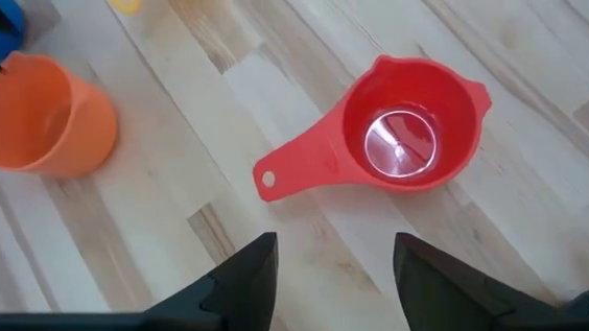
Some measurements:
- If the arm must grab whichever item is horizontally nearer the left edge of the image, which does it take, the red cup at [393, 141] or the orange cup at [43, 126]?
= the orange cup
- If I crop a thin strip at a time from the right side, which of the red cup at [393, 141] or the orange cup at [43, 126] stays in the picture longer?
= the orange cup
